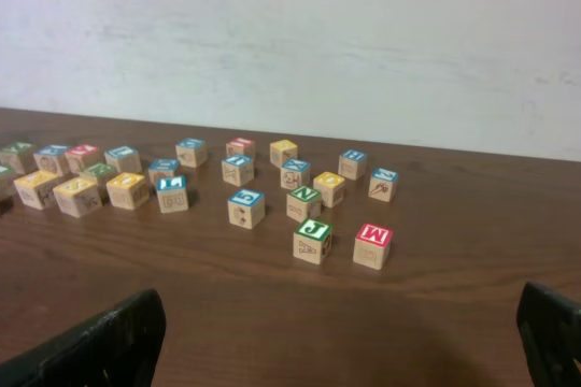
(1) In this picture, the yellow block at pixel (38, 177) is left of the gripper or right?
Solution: left
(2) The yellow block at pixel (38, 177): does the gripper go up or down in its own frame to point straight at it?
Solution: down
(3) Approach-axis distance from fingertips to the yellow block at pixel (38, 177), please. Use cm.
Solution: 28.5cm
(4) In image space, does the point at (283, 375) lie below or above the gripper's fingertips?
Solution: below
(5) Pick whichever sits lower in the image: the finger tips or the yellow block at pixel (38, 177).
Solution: the finger tips
